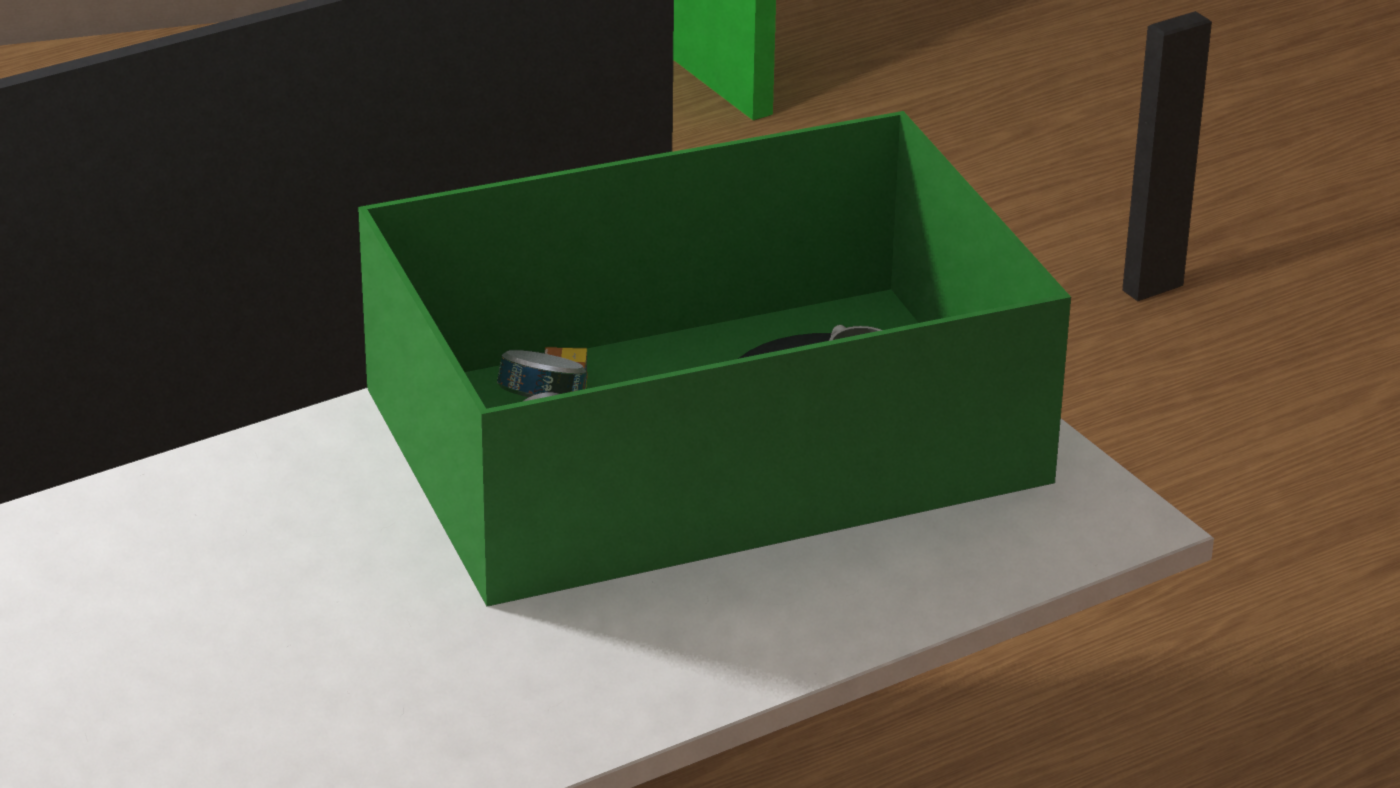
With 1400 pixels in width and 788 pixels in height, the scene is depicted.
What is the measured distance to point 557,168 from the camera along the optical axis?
3980 millimetres

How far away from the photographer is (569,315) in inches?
139.34

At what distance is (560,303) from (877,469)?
0.44 metres

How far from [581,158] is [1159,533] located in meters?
1.00

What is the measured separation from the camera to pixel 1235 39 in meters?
6.21

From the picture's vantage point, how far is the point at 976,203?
3.41m

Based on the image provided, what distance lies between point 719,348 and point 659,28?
1.802ft

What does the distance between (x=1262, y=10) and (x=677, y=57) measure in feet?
3.69

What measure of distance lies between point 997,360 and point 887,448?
0.14m

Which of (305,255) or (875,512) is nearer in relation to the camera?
(875,512)

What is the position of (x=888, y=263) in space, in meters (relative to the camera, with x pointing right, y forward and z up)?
(0.205, 3.658, 0.142)

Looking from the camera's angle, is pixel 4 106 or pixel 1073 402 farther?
pixel 1073 402

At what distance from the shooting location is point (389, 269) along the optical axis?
3.31m

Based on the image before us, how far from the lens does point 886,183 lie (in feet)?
11.81

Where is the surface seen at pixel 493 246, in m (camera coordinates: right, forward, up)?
(-0.213, 3.459, 0.152)

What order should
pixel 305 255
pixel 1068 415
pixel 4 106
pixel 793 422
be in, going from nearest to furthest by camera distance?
pixel 793 422, pixel 4 106, pixel 305 255, pixel 1068 415

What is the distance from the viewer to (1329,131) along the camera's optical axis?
5924 millimetres

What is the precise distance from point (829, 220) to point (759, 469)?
0.46 metres

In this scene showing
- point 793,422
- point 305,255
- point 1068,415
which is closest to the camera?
point 793,422

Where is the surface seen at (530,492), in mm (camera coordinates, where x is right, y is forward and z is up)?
(-158, 3140, -92)

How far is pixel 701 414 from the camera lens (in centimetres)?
316.6

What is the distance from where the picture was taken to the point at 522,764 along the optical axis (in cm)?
299.9

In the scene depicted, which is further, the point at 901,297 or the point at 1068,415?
the point at 1068,415
